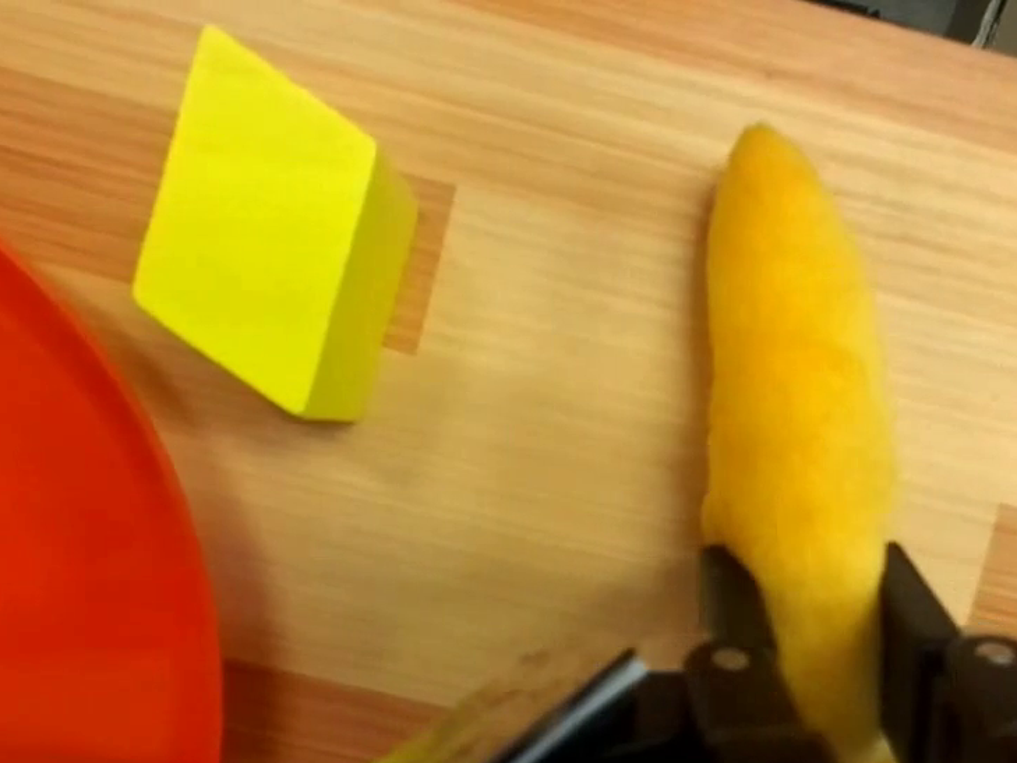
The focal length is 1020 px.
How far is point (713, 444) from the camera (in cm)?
16.6
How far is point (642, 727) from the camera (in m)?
0.12
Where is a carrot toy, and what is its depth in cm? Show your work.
Pixel: (797, 349)
Edges: (706, 459), (896, 460)
Span in pixels = sqrt((896 - 706)^2 + (460 - 459)^2) = 190 px
Real span: about 3.0 cm
Distance = focal length * real span / span in pixels = 1020 * 3.0 / 190 = 16.1 cm
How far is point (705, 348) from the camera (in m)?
0.18
